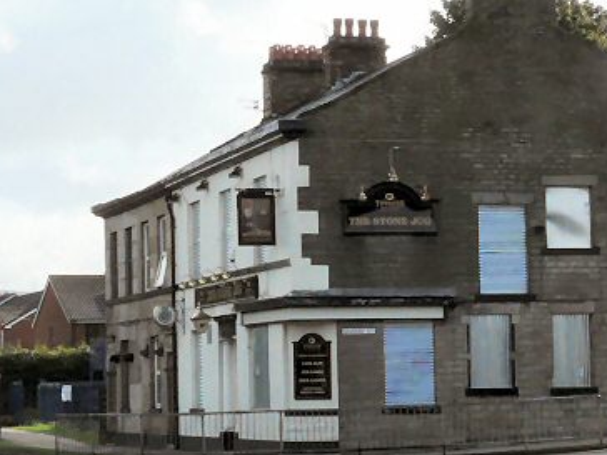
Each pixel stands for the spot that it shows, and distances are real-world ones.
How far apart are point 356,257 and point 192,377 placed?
934 cm

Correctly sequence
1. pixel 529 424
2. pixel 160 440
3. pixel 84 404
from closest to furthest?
pixel 529 424 < pixel 160 440 < pixel 84 404

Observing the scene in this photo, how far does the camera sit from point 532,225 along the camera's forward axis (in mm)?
41286

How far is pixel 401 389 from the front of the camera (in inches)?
1560

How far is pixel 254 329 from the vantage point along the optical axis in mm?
41924

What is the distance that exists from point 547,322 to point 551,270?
1255mm

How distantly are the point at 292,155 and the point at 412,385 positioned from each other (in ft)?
19.6

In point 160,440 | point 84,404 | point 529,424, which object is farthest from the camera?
point 84,404

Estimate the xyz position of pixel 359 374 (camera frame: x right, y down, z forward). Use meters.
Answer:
(1.27, 3.34, 39.26)

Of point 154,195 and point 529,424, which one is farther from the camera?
point 154,195

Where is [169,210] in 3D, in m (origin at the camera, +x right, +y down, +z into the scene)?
(-3.83, -0.48, 49.63)

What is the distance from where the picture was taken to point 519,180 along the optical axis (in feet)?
135

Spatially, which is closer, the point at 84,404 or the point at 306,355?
the point at 306,355

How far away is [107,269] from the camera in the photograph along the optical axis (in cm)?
5737

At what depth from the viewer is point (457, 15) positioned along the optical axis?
63.1 metres

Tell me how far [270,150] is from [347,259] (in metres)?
3.50

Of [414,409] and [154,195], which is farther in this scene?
[154,195]

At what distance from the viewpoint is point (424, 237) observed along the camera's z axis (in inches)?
1596

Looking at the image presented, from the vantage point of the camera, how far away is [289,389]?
39.4 meters

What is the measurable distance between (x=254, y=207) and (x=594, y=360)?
8.96 m

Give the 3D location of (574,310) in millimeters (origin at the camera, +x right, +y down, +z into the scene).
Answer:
(6506, 2002, 41245)

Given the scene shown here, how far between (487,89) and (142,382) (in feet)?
55.8

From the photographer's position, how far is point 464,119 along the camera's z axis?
134 ft
